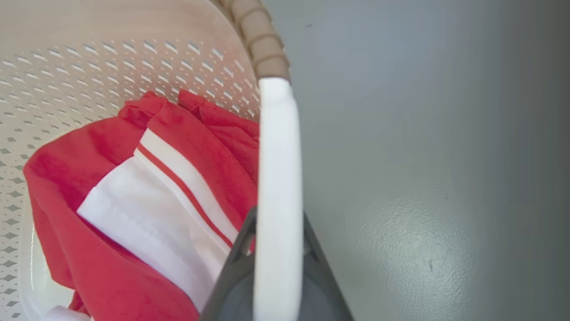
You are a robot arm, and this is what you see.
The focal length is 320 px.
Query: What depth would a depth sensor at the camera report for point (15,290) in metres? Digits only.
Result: 0.254
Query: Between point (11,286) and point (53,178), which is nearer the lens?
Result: point (53,178)
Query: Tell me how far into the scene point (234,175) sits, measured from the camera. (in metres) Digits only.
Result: 0.192
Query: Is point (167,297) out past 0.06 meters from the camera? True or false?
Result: True
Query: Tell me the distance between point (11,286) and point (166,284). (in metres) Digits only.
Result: 0.208
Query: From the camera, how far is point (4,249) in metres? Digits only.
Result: 0.257
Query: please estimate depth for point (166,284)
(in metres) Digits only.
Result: 0.159
